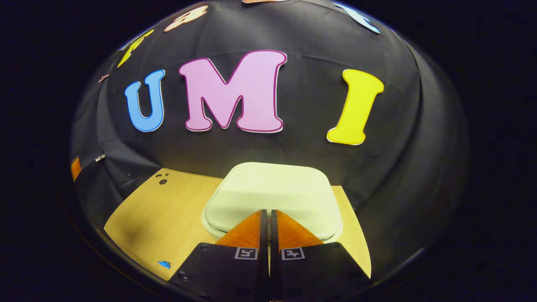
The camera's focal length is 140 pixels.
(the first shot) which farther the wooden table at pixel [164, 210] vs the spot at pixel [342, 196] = The spot at pixel [342, 196]
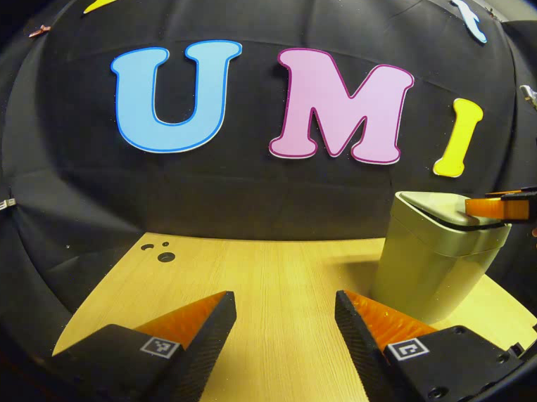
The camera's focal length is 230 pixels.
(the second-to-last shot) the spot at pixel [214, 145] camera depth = 49.6 centimeters
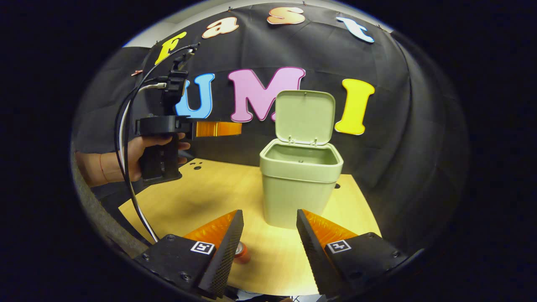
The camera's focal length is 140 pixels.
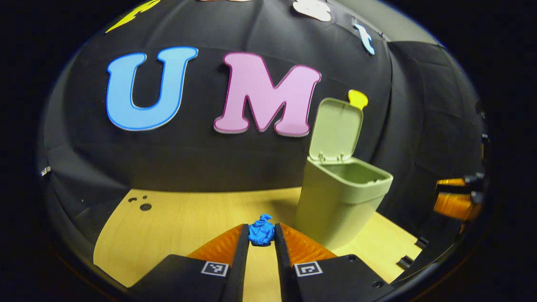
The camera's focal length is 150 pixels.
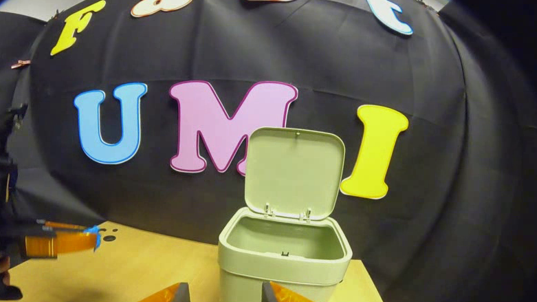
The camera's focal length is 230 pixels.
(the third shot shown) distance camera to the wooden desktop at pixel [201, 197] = 55.3 centimeters
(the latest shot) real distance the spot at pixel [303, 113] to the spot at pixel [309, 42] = 23.4 centimeters
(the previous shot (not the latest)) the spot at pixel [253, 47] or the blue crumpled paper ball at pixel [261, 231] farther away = The spot at pixel [253, 47]
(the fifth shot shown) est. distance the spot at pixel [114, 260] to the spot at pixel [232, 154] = 56.6 centimeters
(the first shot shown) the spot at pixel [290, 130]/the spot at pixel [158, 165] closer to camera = The spot at pixel [290, 130]
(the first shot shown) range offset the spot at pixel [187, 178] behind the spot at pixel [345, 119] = 30.2 centimeters
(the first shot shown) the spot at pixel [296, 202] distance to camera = 18.7 centimeters
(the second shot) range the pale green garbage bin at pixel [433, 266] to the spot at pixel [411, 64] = 55.1 centimeters
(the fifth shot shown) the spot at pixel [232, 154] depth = 61.1 centimeters
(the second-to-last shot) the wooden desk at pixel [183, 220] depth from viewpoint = 40.3 centimeters
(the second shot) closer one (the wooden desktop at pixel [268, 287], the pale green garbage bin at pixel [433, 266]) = The pale green garbage bin
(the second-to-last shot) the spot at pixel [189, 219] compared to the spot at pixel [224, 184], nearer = The spot at pixel [189, 219]
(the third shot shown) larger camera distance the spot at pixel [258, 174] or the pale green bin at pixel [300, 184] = The spot at pixel [258, 174]
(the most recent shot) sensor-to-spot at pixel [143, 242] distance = 66.7 centimeters
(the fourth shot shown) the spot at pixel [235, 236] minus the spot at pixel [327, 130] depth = -30.5 centimeters
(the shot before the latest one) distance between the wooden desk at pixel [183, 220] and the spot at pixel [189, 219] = 2.5 centimeters
